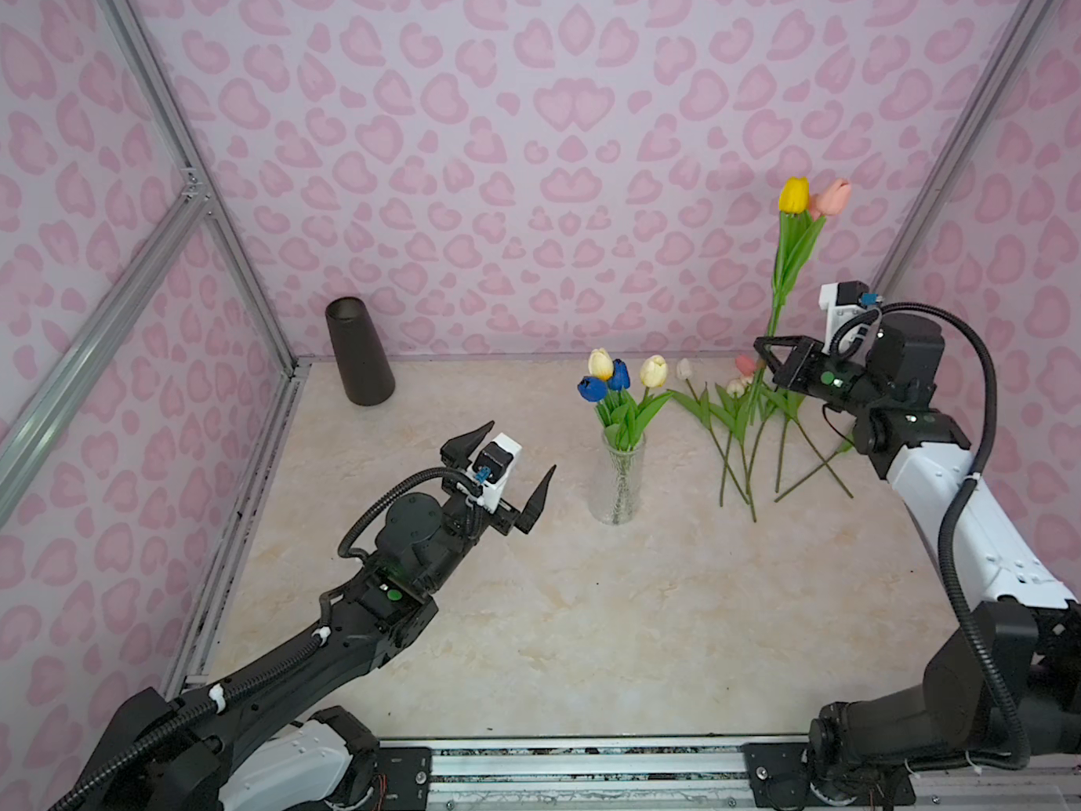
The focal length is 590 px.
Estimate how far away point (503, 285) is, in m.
1.125
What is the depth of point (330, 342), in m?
1.045
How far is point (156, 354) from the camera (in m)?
0.860
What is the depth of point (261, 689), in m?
0.473
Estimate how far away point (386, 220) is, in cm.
102.0
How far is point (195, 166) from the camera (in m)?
0.905
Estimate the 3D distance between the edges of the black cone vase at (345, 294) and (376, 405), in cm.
22.2
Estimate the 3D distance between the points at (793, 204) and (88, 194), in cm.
89.0
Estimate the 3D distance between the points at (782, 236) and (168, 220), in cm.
87.3
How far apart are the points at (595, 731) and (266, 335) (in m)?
0.934
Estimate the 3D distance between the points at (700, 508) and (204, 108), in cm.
99.5
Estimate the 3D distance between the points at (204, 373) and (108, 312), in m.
0.258
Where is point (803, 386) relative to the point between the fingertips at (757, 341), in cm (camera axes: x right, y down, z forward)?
2.8, 6.4, -7.9
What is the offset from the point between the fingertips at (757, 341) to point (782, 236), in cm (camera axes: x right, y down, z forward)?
1.7, -13.2, -4.3
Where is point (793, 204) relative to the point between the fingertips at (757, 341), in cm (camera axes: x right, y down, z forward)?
2.3, -16.7, -6.2
